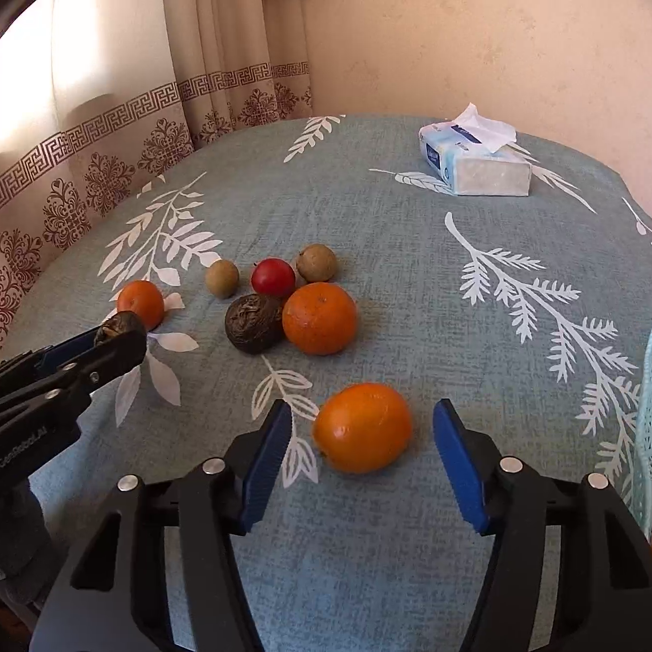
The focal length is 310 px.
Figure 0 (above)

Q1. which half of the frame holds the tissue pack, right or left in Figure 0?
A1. Right

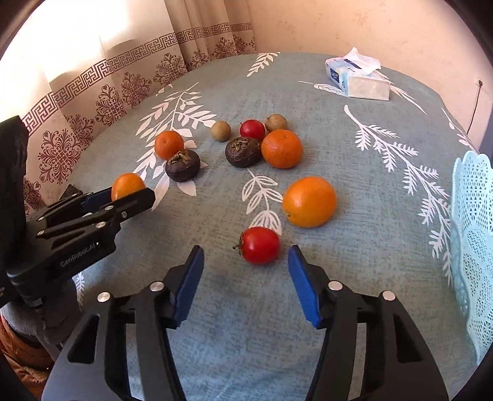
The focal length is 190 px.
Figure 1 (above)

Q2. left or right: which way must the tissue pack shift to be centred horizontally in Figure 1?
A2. Left

